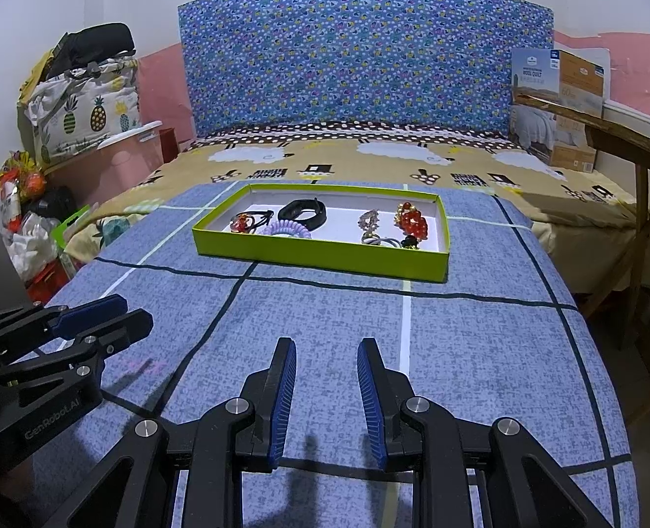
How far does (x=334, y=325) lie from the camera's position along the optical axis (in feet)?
0.772

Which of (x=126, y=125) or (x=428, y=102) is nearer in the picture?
(x=126, y=125)

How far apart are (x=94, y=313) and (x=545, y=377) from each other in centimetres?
32.0

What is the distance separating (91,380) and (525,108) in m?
1.582

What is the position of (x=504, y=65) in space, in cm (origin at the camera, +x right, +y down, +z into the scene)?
(89.0, -99.3, 106.3)

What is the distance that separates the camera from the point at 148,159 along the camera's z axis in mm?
1068

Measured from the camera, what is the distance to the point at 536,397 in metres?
0.158

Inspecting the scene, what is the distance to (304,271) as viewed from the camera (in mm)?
295

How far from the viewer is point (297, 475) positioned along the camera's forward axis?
0.135m

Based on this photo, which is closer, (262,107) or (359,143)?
(359,143)

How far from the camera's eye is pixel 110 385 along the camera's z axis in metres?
0.178

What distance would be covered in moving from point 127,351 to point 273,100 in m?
1.451

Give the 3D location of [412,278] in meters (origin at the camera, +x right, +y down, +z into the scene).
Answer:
(0.084, 0.014, 0.281)

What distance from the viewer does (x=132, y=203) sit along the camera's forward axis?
0.685 meters

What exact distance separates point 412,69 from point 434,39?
0.668 feet

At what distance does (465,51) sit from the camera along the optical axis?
42.30 inches
